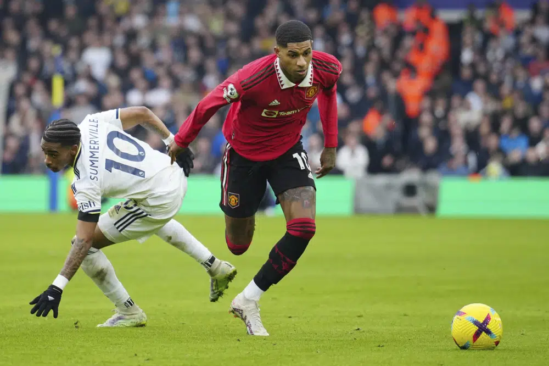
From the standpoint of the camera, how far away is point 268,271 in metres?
14.0

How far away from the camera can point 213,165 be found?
146 feet

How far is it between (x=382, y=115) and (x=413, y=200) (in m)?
3.03

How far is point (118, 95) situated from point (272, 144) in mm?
31664

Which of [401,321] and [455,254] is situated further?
[455,254]

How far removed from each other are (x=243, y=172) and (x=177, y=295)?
12.1ft

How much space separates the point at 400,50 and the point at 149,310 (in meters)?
31.8

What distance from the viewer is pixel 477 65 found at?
47.5m

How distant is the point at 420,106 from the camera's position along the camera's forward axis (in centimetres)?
4503

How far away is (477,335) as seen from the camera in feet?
40.0

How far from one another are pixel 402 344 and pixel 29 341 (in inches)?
103

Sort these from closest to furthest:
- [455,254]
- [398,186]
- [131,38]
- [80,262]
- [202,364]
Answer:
[202,364], [80,262], [455,254], [398,186], [131,38]

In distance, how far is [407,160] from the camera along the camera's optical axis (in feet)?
145

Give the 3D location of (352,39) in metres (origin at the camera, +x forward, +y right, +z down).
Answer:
(49.12, 2.09, -3.87)

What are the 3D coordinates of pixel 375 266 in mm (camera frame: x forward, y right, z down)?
(23922, 1321, 1098)

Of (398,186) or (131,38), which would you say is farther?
(131,38)

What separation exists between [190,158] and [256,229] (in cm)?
1968

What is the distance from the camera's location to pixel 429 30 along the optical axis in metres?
47.4

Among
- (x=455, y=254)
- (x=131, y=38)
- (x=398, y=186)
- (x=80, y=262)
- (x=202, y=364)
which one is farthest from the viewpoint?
(x=131, y=38)

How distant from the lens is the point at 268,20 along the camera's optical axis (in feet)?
167

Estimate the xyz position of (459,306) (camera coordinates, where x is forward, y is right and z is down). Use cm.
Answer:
(1703, 172, 115)

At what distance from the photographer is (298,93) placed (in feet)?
46.5
